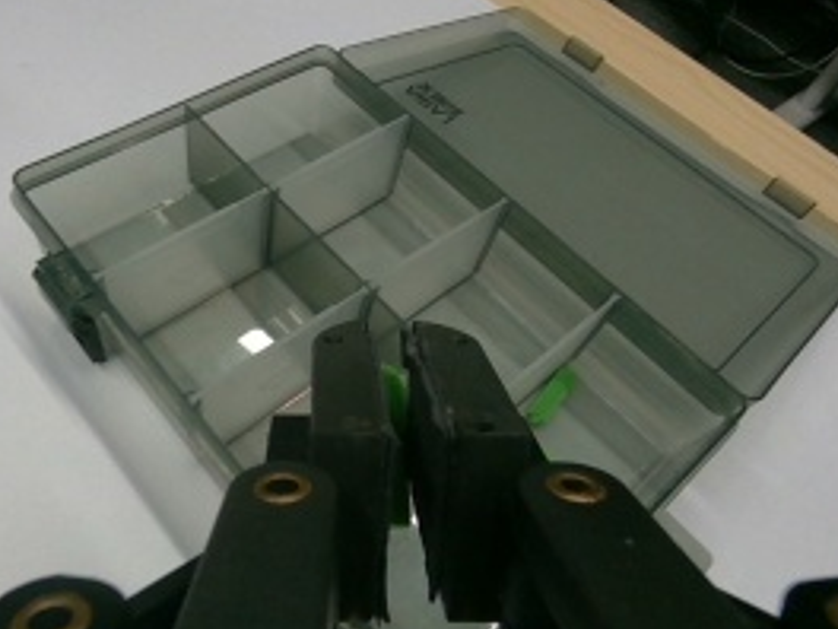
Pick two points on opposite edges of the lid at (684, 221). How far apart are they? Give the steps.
Actual size ≈ 20.2 cm
Edge pixels: (447, 26), (815, 329)
Size in the image = √((815 - 447)² + (329 - 26)²) = 477 px
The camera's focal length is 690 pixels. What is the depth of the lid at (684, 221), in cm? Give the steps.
Depth = focal length × actual size / size in the image = 690 × 20.2 / 477 = 29.2 cm
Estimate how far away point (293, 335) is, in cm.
19.3
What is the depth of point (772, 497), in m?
0.232
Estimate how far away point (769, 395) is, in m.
0.256
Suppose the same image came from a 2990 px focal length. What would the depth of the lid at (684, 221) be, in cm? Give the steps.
Depth = focal length × actual size / size in the image = 2990 × 20.2 / 477 = 126.6 cm
